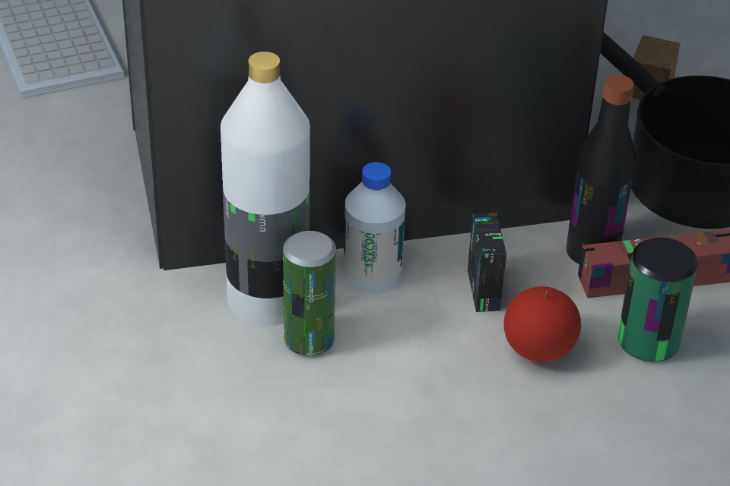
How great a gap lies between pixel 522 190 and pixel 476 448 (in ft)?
1.136

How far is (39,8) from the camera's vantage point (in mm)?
2145

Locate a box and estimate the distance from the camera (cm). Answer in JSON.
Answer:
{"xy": [487, 262], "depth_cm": 171.4}

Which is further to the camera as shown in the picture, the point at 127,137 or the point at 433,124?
the point at 127,137

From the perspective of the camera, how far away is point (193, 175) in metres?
1.720

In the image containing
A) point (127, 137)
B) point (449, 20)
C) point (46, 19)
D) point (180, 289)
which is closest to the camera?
point (449, 20)

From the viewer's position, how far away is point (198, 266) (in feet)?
5.922

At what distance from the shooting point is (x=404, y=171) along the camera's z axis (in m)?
1.778

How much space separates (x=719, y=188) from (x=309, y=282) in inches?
19.86

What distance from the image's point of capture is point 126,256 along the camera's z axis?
1.814m

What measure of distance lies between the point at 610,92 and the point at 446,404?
361 mm

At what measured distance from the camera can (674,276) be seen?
1633mm

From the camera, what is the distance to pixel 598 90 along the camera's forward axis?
2.071m

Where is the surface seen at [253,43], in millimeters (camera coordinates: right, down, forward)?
(-110, -198, 1626)

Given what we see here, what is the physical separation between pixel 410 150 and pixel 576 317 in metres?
0.257

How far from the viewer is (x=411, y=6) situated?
64.47 inches

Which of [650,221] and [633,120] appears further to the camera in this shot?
[633,120]

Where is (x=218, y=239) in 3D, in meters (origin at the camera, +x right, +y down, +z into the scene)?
(-0.159, -0.004, 1.786)
